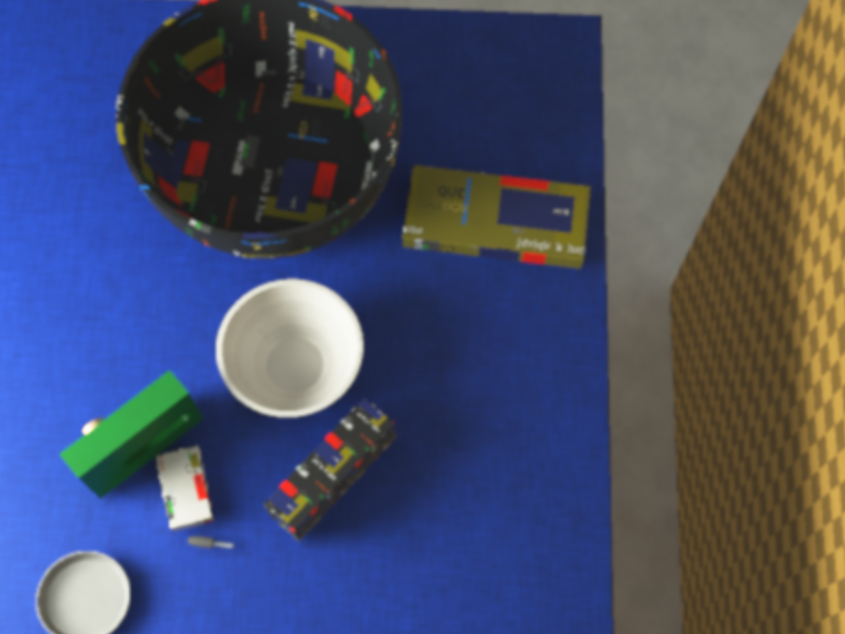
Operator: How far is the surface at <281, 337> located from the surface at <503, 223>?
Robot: 23.9 centimetres
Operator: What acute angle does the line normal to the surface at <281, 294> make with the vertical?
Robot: 61 deg
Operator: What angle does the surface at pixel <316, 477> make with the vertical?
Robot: 90 deg
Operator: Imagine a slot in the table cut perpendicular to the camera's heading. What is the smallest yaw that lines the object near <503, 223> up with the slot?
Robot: 7 deg
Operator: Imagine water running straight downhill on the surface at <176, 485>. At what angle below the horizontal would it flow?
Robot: 0 deg
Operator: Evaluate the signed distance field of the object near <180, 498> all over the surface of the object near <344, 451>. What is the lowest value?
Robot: 4.9 centimetres
